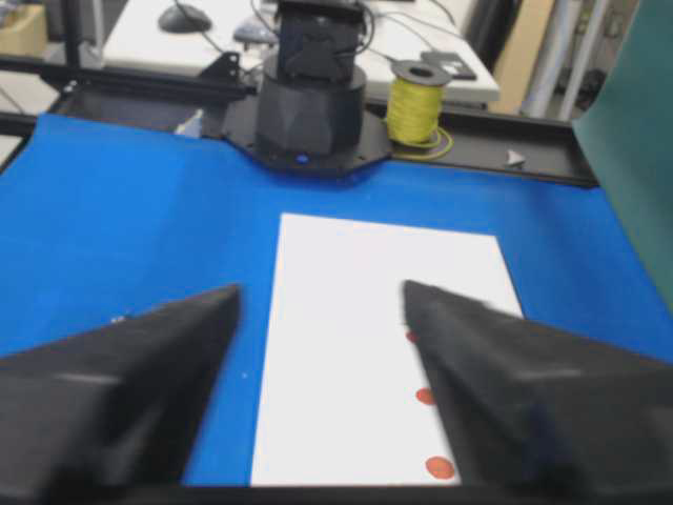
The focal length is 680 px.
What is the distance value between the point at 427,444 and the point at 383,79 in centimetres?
77.9

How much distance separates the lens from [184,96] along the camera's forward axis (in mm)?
941

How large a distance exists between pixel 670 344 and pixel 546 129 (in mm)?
425

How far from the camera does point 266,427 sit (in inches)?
18.85

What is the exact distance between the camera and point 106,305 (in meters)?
0.560

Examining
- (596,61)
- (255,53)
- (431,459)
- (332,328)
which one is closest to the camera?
(431,459)

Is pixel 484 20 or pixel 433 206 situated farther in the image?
pixel 484 20

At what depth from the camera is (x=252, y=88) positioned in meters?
0.940

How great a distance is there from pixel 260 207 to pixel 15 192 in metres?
0.243

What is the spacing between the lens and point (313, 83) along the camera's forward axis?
764mm

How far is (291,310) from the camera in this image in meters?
0.581

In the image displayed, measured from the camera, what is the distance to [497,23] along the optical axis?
2.271 m

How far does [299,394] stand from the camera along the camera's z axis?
507 mm

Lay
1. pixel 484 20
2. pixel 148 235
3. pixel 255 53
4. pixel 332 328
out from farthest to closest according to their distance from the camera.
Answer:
pixel 484 20
pixel 255 53
pixel 148 235
pixel 332 328

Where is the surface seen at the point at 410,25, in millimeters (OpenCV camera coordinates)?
(162, -488, 1410)

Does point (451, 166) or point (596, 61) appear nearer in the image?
point (451, 166)

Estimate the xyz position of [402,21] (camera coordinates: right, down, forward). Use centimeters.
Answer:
(14.6, -50.2, 142.5)

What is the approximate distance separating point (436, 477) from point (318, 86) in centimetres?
46.3

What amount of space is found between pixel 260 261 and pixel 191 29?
76.0 cm

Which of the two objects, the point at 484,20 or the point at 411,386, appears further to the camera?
the point at 484,20

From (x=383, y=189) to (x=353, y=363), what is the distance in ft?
0.913

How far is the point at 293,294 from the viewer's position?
598mm

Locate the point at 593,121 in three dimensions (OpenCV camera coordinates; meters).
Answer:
(0.340, -0.183, 0.889)
